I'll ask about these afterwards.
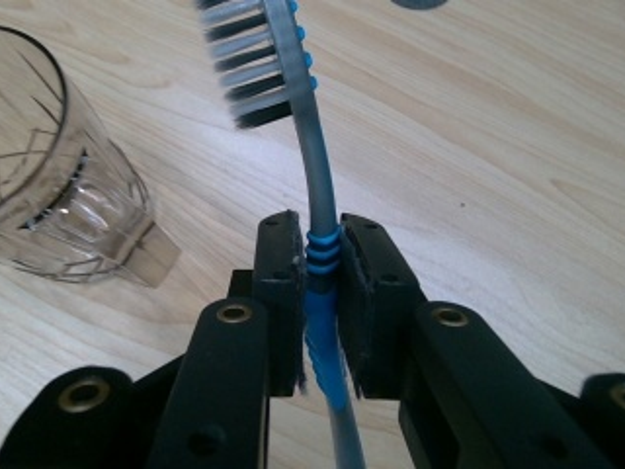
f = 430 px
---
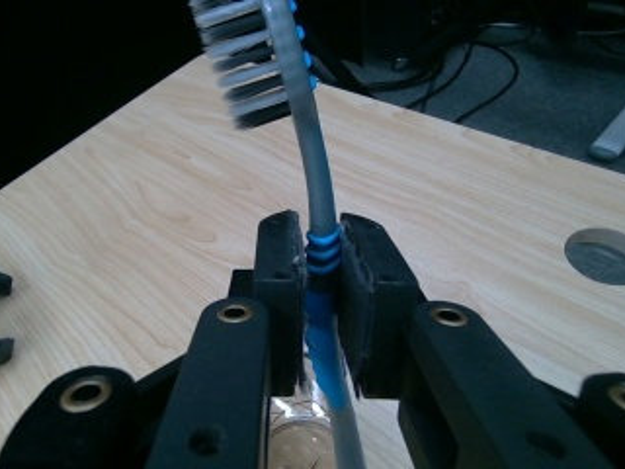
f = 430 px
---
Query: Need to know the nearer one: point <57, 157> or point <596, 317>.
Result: point <596, 317>
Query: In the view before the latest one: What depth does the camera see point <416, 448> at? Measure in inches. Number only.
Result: 2.8
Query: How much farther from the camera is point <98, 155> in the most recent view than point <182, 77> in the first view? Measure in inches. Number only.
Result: 9.4
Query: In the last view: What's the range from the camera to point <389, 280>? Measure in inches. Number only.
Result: 3.1
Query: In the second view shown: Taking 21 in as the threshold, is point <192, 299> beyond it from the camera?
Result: no
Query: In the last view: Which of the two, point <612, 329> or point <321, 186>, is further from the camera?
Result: point <612, 329>
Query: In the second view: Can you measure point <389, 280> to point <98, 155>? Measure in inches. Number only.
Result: 19.9
